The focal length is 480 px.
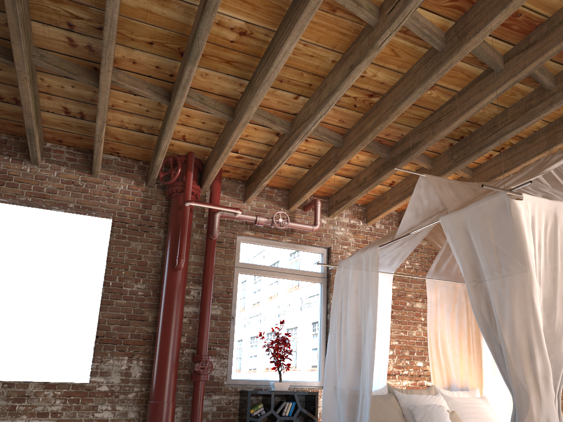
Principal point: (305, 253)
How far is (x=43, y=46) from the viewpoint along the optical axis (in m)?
3.83

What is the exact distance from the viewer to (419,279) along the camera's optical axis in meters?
6.91

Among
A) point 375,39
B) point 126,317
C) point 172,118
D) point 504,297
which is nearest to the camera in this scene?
point 504,297

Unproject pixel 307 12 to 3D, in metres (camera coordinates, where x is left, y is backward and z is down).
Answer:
(-0.01, -3.15, -1.56)

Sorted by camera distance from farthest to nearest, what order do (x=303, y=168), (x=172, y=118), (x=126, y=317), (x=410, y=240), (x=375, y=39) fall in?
(x=303, y=168)
(x=126, y=317)
(x=410, y=240)
(x=172, y=118)
(x=375, y=39)

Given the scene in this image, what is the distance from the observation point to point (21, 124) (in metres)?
4.89

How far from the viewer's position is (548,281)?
9.65 ft

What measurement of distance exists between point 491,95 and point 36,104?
3.97 metres

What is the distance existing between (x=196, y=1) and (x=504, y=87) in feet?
8.04

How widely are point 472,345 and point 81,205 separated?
4582mm

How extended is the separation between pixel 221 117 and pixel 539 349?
11.0 feet

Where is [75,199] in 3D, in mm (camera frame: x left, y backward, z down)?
(2483, -5228, -574)

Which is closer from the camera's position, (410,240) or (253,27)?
(253,27)

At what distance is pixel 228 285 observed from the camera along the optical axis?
5721mm

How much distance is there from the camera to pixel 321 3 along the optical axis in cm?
309

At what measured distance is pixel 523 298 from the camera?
2.79m

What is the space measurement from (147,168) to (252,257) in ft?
5.32

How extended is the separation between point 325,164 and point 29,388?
12.3 feet

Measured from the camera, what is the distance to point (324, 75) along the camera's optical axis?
415 cm

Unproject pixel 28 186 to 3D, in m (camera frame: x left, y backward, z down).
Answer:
(2.90, -5.06, -0.69)

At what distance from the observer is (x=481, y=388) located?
5385 mm

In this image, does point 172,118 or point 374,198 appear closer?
point 172,118
